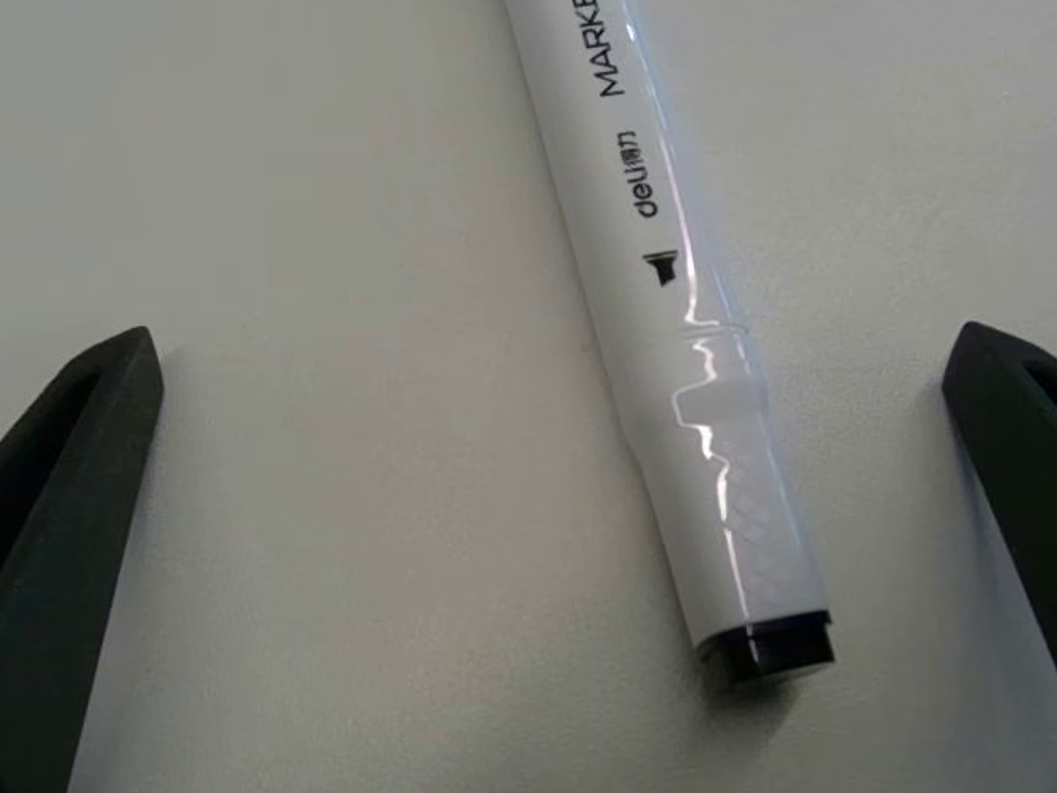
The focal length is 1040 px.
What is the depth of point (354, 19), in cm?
15.2
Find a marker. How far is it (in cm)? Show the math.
Position in the image: (674, 341)
Opposite edges: (578, 266), (694, 231)
Size in the image = sqrt((694 - 578)**2 + (266 - 231)**2) = 121 px
Physical size ~ 1.4 cm
Depth = focal length * physical size / size in the image = 1040 * 1.4 / 121 = 12.0 cm
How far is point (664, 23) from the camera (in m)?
0.150
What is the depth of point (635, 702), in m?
0.113
